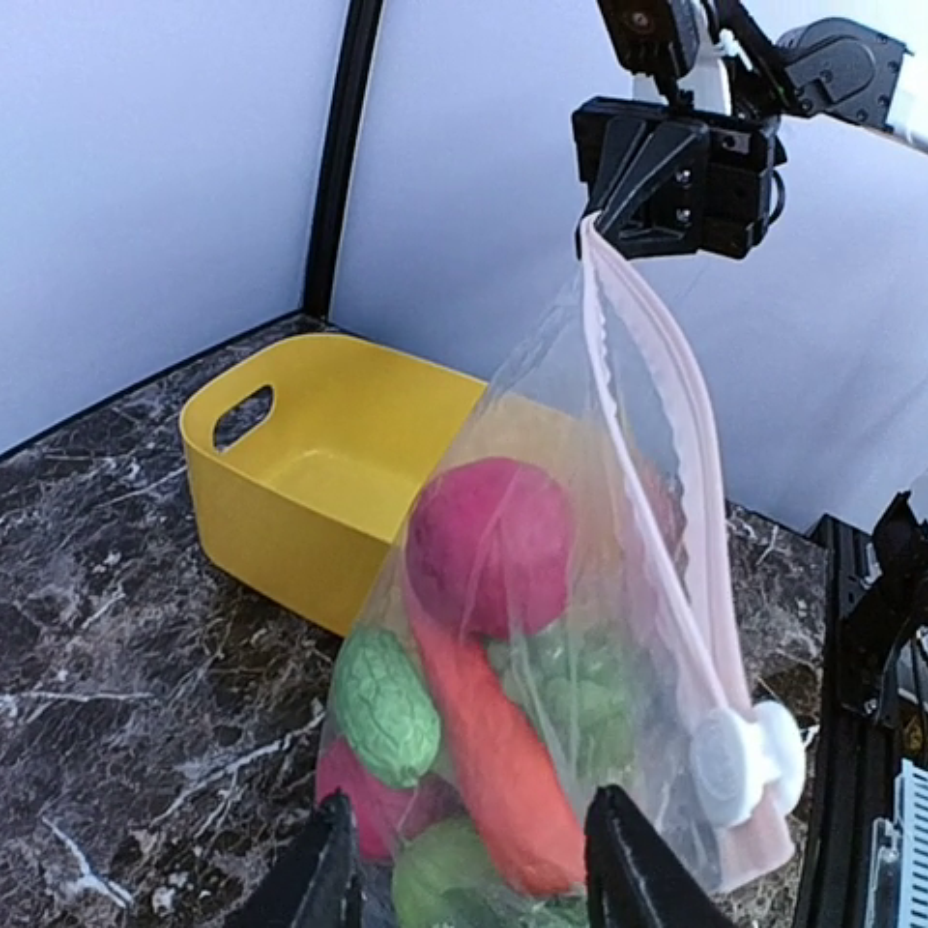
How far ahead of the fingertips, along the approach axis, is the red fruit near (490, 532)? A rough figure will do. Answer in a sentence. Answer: Counting only the direction the gripper points, the red fruit near (490, 532) is ahead of the jaw tips by 15 cm.
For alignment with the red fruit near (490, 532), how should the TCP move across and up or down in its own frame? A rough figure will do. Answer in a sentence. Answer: The alignment correction needed for the red fruit near (490, 532) in the gripper's frame is 1 cm right and 4 cm down.
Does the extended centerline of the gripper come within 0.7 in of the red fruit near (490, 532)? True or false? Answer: False.
